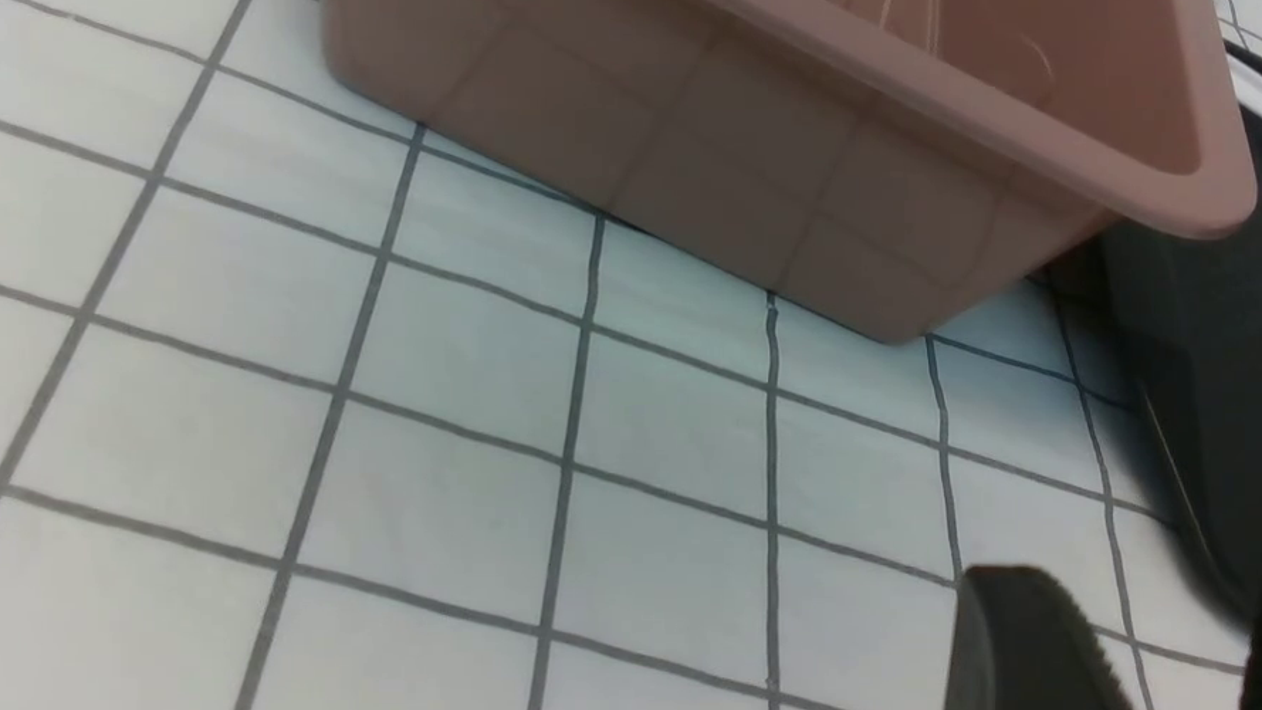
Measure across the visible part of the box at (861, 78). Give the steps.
Physical size ≈ 21.4 cm
Edges: (338, 78), (1230, 78)
Apparent size = 1230 - 338 = 892 px
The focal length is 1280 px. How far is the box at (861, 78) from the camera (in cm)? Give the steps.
Distance from the camera = focal length * physical size / apparent size = 1280 * 21.4 / 892 = 30.7 cm
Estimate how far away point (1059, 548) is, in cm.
32.6
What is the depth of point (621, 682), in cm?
25.1
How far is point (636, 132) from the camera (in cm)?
30.0
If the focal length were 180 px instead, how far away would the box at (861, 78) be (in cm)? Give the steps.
Distance from the camera = focal length * physical size / apparent size = 180 * 21.4 / 892 = 4.3 cm
